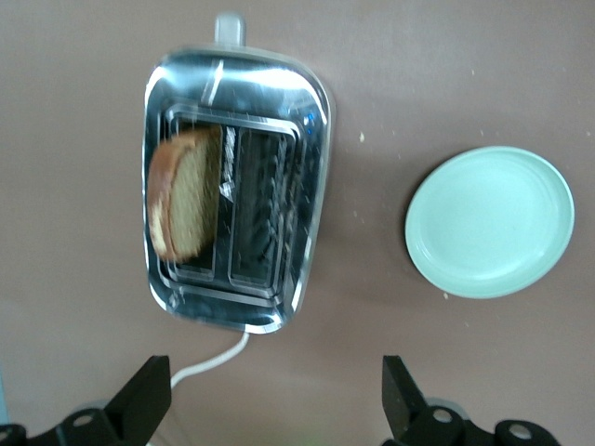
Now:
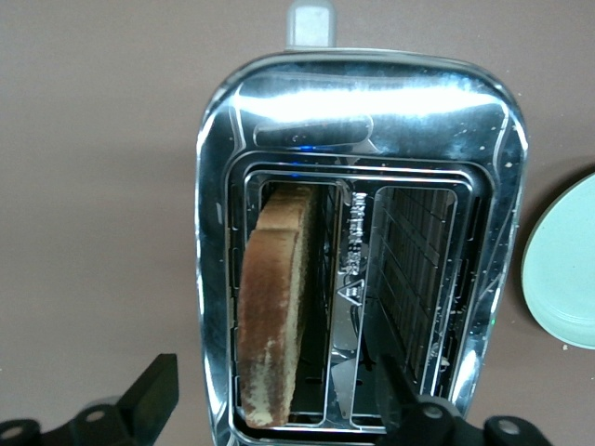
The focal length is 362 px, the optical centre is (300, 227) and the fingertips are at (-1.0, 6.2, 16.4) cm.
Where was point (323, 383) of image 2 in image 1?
[212, 249]
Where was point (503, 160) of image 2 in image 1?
[310, 121]
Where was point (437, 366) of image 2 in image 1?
[280, 247]
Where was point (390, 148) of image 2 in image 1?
[246, 106]
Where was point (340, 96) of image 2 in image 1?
[219, 73]
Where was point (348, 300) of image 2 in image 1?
[225, 195]
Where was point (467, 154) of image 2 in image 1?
[288, 115]
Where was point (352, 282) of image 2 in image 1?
[225, 181]
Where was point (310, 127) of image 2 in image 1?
[203, 89]
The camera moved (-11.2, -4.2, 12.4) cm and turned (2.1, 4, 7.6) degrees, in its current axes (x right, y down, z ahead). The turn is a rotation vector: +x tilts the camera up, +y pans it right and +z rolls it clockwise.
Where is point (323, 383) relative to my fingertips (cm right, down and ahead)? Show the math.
In image 1: (212, 249)
Lens distortion: small
Corrected for the turn = (212, 249) rotated by (-2.1, -4, -7.6) degrees = (189, 276)
Disparity in x = 189 - 323 = -134 px
Pixels from centre = 189 - 300 = -111 px
Depth = (focal length * move right - pixels from centre * move ahead) / disparity = (362 * (-11.2) - (-111) * 12.4) / (-134) = (-4054.4 - (-1376.4)) / (-134) = -2678 / (-134) = 20.0 cm
Right of the camera = (x - centre x) * depth / focal length = (323 - 300) * 20.0 / 362 = 1.3 cm
Down from the camera = (y - centre y) * depth / focal length = (383 - 227) * 20.0 / 362 = 8.6 cm
From the fingertips = (right, down, depth) - fingertips = (1.3, 8.6, 20.0) - (-1.0, 6.2, 16.4) = (2.3, 2.4, 3.6) cm
Between the fingers? no
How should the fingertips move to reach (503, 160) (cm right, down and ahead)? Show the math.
In image 1: (310, 121)
Lens distortion: small
Corrected for the turn = (310, 121) rotated by (-2.1, -4, -7.6) degrees = (272, 136)
Disparity in x = 272 - 503 = -231 px
Pixels from centre = 272 - 300 = -28 px
Depth = (focal length * move right - pixels from centre * move ahead) / disparity = (362 * (-11.2) - (-28) * 12.4) / (-231) = (-4054.4 - (-347.2)) / (-231) = -3707.2 / (-231) = 16.0 cm
Right of the camera = (x - centre x) * depth / focal length = (503 - 300) * 16.0 / 362 = 9.0 cm
Down from the camera = (y - centre y) * depth / focal length = (160 - 227) * 16.0 / 362 = -3.0 cm
From the fingertips = (right, down, depth) - fingertips = (9.0, -3.0, 16.0) - (-1.0, 6.2, 16.4) = (10.0, -9.2, -0.4) cm
Between the fingers? no
